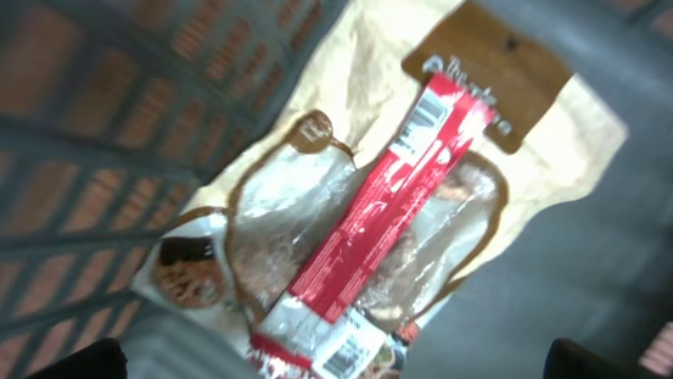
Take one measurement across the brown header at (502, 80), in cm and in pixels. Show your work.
Actual size ≈ 6.8 cm
Edges: (436, 27), (544, 114)
Size in the image = √((544 - 436)² + (114 - 27)²) = 139 px
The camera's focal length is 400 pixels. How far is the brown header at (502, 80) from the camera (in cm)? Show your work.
Depth = focal length × actual size / size in the image = 400 × 6.8 / 139 = 19.6 cm
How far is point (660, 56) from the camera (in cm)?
19.5
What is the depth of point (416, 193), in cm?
18.5
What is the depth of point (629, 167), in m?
0.207
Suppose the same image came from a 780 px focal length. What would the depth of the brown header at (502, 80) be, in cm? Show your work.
Depth = focal length × actual size / size in the image = 780 × 6.8 / 139 = 38.2 cm
